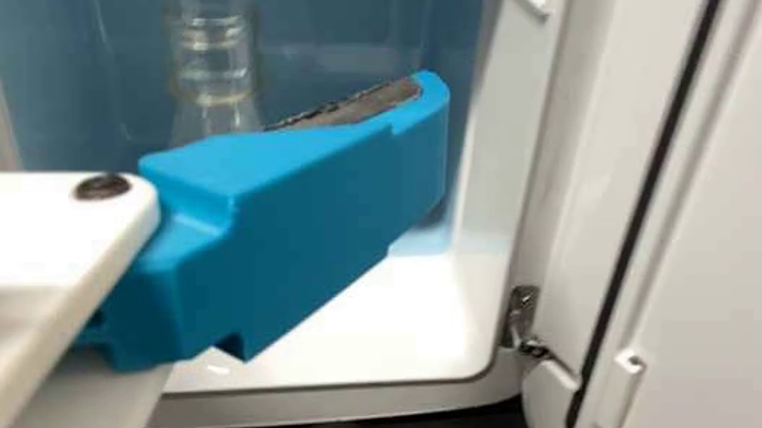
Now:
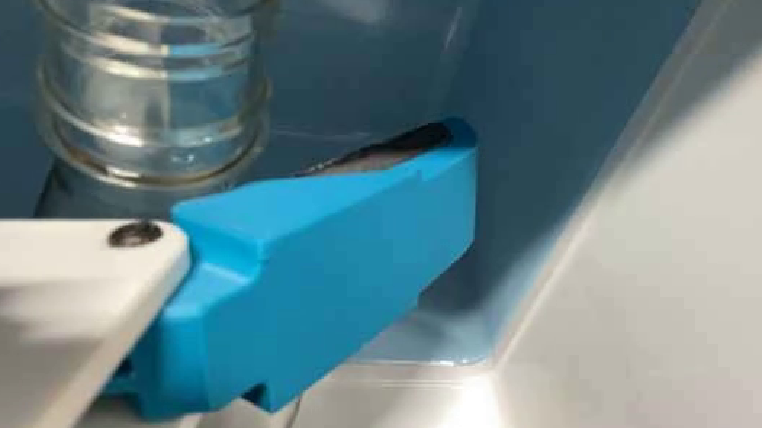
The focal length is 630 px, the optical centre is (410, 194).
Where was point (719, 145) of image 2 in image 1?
[508, 73]
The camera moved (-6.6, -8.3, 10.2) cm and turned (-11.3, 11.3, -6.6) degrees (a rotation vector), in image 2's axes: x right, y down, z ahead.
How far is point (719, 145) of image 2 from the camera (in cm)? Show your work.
Same point in image 1: (508, 73)
Lens distortion: small
Without the rotation = (508, 73) rotated by (11.3, -11.3, 6.6) degrees = (406, -54)
Parallax in x = 406 − 719 = -313 px
Pixels from centre = 406 − 410 = -4 px
Depth = (focal length × move right − pixels from centre × move ahead) / parallax = (630 × (-6.6) − (-4) × 10.2) / (-313) = (-4158 − (-40.8)) / (-313) = -4117.2 / (-313) = 13.2 cm
